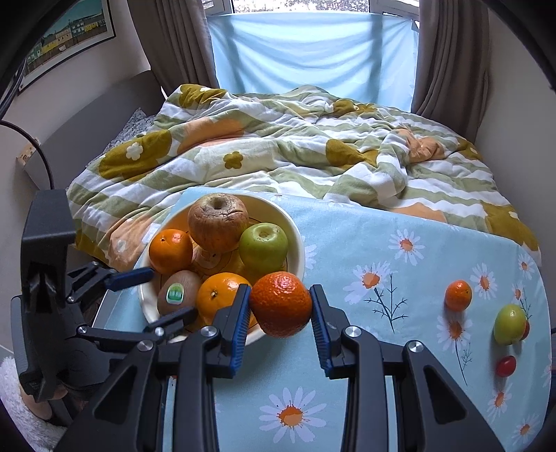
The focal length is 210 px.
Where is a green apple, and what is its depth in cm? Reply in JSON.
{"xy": [263, 243], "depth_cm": 20.3}
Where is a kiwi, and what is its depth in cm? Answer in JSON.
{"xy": [178, 294], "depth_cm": 19.0}
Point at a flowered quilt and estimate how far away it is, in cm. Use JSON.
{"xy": [308, 142], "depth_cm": 63.4}
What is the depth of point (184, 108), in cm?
79.7
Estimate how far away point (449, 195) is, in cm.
50.0
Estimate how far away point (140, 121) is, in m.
0.93
